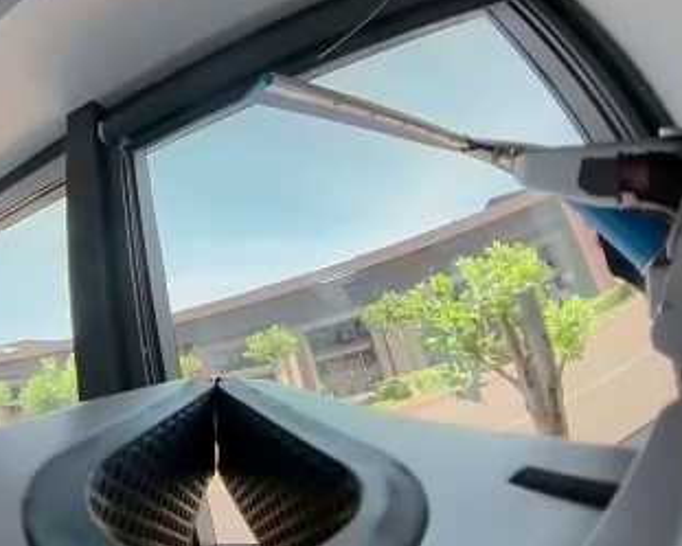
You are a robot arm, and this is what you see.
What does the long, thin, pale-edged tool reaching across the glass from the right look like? It looks like a squeegee for cleaning windows.
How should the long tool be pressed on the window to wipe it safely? With light, even pressure
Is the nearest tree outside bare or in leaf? The nearest tree is in leaf, with bright green foliage.
Seen from the camera, which is farther off, the squeegee blade at pixel column 376, row 115 or point column 411, row 9? point column 411, row 9
From where this photo was taken, how far away is point column 468, row 187? about 24.6 inches
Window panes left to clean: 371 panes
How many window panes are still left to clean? There are 371 panes left to clean.
